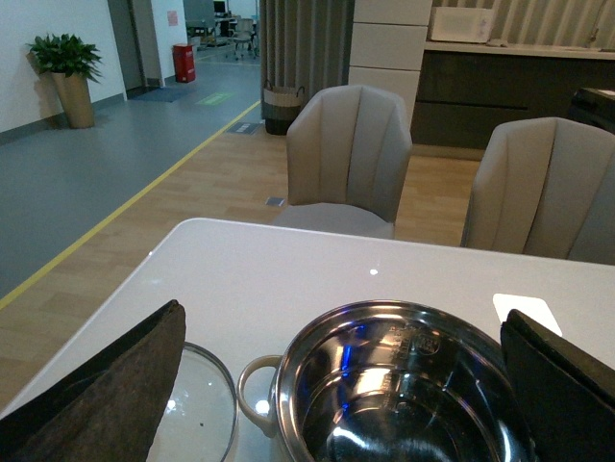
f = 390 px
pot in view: Yes
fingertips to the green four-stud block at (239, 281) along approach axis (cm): Can't see any green four-stud block
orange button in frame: No
